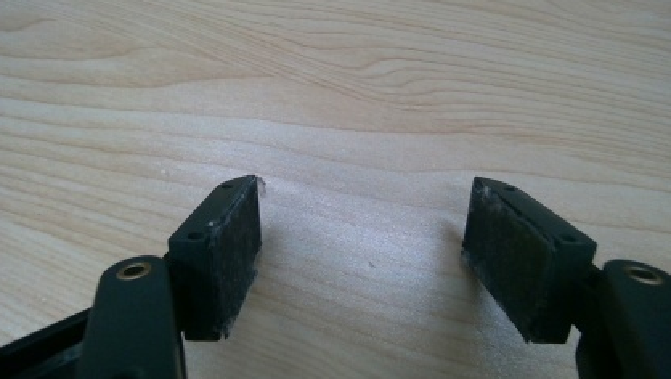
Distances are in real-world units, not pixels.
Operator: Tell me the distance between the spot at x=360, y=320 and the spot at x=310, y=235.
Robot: My estimate is 1 inch.
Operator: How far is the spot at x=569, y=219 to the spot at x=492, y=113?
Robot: approx 2 inches
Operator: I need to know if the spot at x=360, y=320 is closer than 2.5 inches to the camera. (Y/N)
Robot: N
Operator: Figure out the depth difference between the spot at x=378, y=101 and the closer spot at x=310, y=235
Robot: Around 1 inch deeper.
